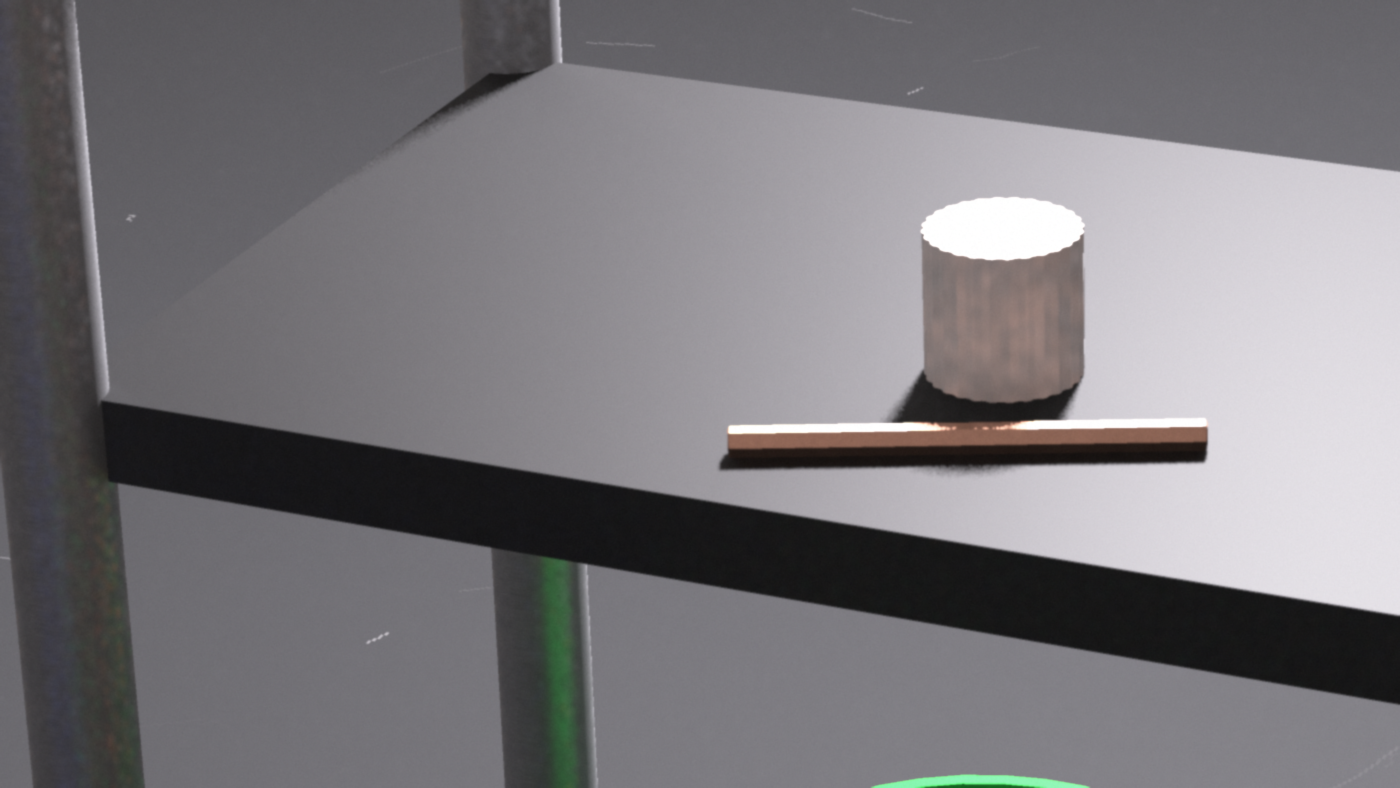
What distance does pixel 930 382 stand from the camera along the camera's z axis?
84.5 centimetres

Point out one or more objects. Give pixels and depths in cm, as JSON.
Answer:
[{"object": "cap", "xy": [1003, 299], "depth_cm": 82.9}]

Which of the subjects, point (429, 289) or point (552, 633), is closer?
point (429, 289)

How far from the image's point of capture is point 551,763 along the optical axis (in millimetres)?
1044

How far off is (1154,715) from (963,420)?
38.9cm

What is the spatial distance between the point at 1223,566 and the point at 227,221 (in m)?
0.767

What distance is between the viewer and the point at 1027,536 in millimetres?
790

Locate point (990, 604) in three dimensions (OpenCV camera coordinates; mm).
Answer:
(44, 32, 791)

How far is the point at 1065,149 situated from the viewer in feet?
3.075

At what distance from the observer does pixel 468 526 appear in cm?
82.8

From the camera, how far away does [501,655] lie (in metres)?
1.039

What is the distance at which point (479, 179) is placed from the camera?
3.065 feet

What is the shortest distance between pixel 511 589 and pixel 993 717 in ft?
0.697

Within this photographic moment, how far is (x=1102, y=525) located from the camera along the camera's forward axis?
79.3 cm

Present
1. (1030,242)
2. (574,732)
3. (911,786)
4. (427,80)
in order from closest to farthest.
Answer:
(1030,242) < (911,786) < (574,732) < (427,80)

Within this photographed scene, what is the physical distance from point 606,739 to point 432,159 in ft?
0.956

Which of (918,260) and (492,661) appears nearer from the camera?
(918,260)

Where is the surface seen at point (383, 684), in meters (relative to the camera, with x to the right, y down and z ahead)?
(-0.076, 0.069, 1.237)
